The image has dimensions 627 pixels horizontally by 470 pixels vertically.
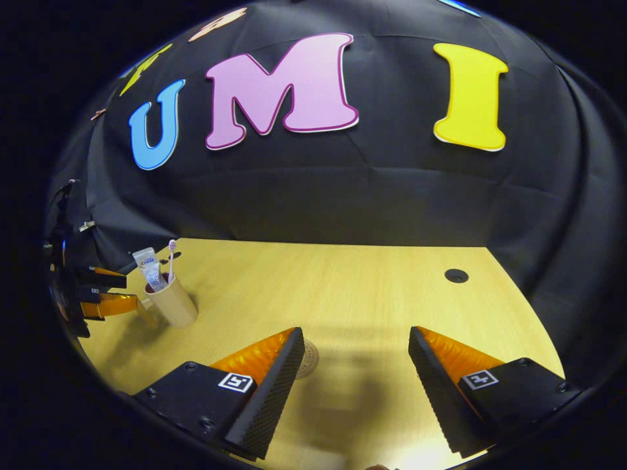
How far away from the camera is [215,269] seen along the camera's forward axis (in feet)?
1.745

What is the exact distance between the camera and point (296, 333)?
0.138 metres

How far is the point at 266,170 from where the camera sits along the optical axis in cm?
46.7

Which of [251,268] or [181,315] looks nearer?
[181,315]

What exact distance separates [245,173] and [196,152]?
176 mm

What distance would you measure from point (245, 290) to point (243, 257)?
6.57 inches

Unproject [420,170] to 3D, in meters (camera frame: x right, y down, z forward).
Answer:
(0.223, -0.162, 0.385)

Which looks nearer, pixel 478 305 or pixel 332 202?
pixel 478 305

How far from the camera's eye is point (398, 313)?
1.022ft

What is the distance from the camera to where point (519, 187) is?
11.83 inches

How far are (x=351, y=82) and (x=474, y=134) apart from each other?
0.918ft

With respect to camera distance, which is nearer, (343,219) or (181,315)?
(181,315)

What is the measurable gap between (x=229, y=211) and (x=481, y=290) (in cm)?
67.5

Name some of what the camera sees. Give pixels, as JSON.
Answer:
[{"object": "cup", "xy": [172, 302]}]

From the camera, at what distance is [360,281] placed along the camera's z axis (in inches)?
16.49

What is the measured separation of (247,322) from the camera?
34.0 cm

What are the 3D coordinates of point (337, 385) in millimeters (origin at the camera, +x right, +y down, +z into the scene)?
(20, 220, 204)

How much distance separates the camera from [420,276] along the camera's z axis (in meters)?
0.395
